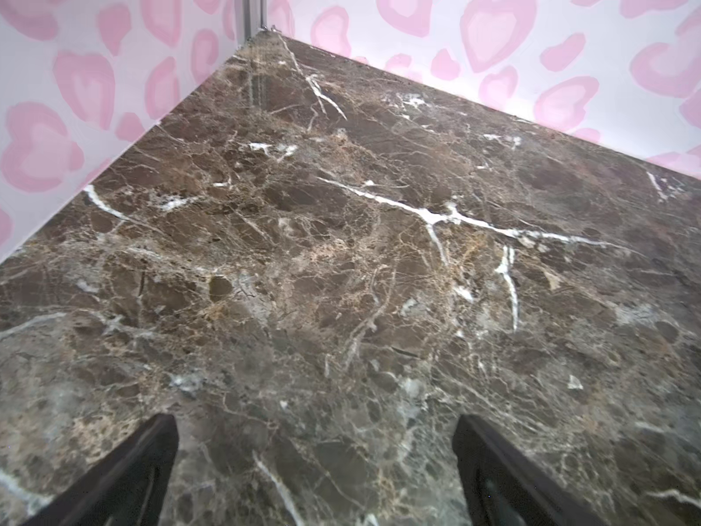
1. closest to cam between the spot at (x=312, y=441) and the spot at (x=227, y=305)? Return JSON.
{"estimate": "spot at (x=312, y=441)"}
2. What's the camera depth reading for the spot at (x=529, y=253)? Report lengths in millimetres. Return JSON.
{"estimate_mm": 263}
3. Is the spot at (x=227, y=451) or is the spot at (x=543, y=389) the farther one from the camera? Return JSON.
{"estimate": "spot at (x=543, y=389)"}
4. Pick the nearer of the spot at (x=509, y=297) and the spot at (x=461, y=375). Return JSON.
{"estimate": "spot at (x=461, y=375)"}
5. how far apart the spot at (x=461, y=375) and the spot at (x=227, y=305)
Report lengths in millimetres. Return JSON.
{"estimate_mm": 154}
